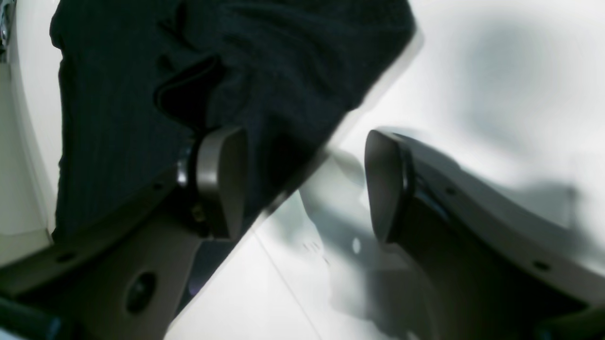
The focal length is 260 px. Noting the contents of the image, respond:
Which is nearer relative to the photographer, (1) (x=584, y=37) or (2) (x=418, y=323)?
(1) (x=584, y=37)

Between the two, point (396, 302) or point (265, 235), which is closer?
point (396, 302)

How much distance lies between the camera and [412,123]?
0.104 m

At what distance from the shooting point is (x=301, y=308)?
0.154m

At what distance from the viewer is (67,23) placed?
328mm

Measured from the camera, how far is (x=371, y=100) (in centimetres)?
11.2

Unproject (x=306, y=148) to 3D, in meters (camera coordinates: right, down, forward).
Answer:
(0.002, -0.011, 0.134)

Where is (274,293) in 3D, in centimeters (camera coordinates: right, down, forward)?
(-1.8, 7.9, 16.6)

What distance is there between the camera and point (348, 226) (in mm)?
128

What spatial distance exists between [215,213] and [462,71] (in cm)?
9.9

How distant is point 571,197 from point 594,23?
0.051 metres

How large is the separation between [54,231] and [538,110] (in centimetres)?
76.8

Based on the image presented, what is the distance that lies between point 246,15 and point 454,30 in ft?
0.333

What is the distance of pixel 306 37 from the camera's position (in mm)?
124

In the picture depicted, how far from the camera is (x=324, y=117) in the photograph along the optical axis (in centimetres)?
12.5

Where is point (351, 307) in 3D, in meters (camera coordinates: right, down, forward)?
(0.025, 0.071, 0.133)

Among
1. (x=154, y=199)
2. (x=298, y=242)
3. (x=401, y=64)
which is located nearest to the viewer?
(x=154, y=199)

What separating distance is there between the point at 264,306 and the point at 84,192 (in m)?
0.347

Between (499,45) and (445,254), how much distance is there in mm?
72

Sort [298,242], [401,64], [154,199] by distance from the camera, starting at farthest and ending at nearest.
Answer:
[298,242]
[401,64]
[154,199]

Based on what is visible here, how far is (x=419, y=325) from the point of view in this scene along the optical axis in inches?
4.46

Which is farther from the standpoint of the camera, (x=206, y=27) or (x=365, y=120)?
(x=206, y=27)

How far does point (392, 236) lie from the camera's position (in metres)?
0.086
